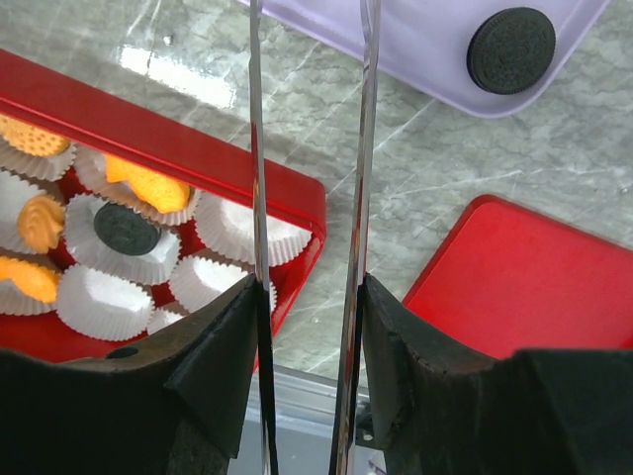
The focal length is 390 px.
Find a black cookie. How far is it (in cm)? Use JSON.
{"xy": [510, 49], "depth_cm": 21.7}
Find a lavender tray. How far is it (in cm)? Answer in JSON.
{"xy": [427, 34], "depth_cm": 22.4}
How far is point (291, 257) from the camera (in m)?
0.290
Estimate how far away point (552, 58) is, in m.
0.222
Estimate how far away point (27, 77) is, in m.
0.216
